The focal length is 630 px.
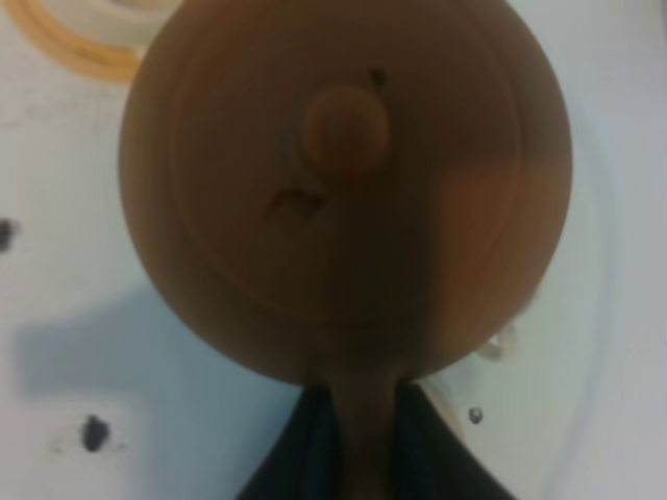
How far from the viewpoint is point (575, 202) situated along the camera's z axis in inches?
12.51

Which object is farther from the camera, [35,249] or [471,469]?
[35,249]

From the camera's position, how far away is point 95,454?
0.689 feet

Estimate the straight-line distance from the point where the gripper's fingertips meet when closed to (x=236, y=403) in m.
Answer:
0.123

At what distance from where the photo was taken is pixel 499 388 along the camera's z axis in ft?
0.991

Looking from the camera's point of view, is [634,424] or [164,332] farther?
[634,424]

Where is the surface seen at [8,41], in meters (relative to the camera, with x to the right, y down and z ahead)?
(-0.094, -0.061, 0.184)

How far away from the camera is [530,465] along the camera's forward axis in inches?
12.51

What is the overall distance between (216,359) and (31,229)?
0.247 ft

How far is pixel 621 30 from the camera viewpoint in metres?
0.324

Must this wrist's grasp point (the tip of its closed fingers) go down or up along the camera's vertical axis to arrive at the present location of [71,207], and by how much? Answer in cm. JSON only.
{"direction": "up", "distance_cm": 4.4}

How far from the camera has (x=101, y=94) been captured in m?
0.200

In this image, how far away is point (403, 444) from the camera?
96mm

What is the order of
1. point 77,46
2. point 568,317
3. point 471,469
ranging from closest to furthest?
point 471,469
point 77,46
point 568,317

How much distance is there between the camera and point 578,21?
12.09 inches

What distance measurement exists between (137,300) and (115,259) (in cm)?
1.5

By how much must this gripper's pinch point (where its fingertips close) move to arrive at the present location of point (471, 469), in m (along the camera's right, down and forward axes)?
(0.016, -0.001, -0.034)

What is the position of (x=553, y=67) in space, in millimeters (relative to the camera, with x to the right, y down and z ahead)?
(103, -87, 302)

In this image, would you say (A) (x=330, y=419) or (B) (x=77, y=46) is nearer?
(A) (x=330, y=419)

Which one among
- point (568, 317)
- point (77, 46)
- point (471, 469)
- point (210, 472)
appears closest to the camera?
point (471, 469)

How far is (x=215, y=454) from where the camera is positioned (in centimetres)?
23.1

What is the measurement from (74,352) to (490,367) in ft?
0.600

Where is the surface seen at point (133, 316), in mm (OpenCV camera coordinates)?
(-67, 21, 212)

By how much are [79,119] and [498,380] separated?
0.213 meters

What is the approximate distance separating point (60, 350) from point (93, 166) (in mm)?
59

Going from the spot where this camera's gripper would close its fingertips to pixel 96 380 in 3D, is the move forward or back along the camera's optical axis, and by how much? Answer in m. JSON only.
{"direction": "forward", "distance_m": 0.088}
